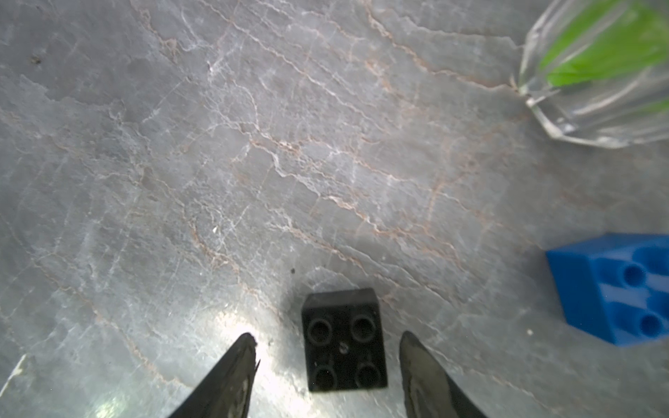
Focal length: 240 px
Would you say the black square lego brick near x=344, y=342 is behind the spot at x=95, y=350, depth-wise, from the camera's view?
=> No
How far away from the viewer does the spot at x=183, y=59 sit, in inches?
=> 4.9 in
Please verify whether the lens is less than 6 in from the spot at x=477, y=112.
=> Yes
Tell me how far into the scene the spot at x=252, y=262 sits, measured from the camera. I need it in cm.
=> 11.6 cm
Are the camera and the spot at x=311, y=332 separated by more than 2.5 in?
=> Yes
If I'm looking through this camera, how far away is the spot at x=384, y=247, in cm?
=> 11.3 cm
